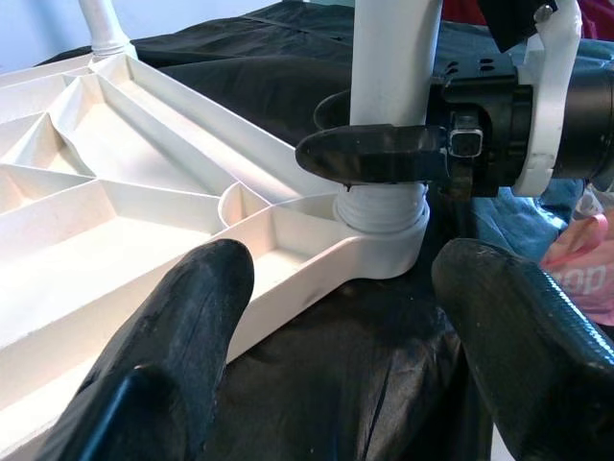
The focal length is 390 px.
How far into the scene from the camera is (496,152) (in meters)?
0.166

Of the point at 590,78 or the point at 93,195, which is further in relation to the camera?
the point at 93,195

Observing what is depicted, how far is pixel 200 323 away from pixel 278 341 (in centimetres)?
12.5

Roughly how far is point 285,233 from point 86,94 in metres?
0.303

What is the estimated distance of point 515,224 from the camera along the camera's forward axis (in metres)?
0.246

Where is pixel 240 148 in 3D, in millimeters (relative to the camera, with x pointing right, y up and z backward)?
(-57, 69, -317)

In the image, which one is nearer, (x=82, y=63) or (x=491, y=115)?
(x=491, y=115)

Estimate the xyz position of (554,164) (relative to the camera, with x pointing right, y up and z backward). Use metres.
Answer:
(0.099, 0.029, -0.162)

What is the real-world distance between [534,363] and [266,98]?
1.209 feet

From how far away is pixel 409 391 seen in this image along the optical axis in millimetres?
170

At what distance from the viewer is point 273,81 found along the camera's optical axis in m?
0.404

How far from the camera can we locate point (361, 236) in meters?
0.205

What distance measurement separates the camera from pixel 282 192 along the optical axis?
10.71 inches

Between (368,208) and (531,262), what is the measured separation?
12.8 centimetres

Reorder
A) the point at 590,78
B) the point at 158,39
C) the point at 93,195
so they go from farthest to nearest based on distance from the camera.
the point at 158,39
the point at 93,195
the point at 590,78

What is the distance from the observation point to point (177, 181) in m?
0.288

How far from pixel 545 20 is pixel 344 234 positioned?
123 millimetres

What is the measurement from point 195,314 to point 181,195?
17.9 cm

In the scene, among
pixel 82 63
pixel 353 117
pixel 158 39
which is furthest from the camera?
pixel 158 39

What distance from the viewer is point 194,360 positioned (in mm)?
65

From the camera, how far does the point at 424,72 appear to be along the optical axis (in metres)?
0.173

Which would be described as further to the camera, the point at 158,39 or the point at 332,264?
the point at 158,39

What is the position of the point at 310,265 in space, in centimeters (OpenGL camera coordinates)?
(-0.1, -1.5, -18.7)
